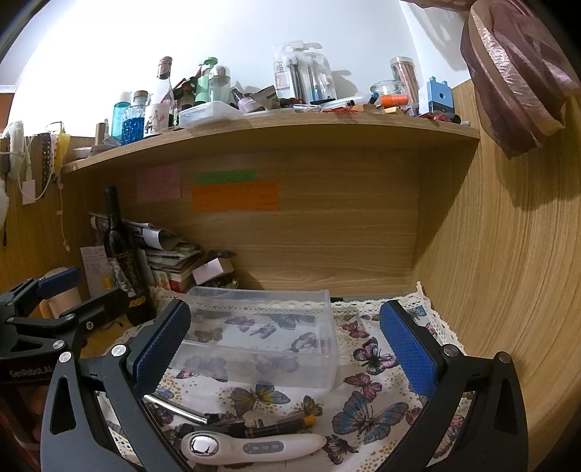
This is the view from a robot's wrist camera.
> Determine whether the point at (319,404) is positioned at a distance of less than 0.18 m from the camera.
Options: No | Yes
No
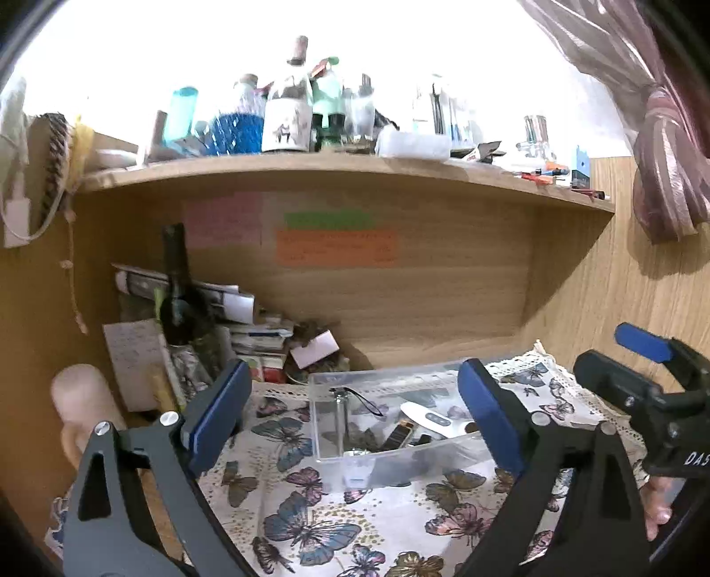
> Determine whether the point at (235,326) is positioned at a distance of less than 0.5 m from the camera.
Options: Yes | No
Yes
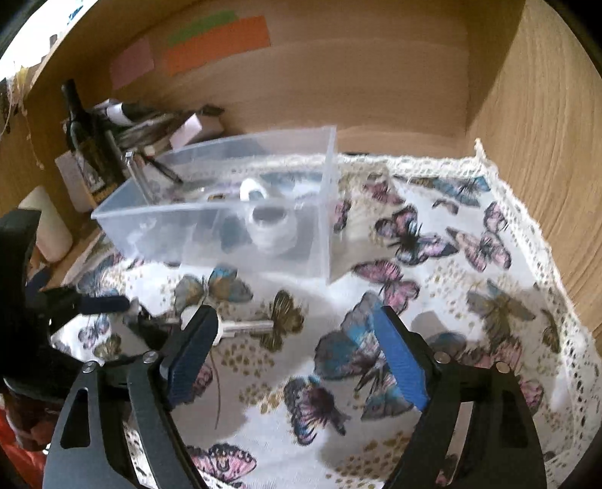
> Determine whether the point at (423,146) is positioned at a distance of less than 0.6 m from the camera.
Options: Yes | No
Yes
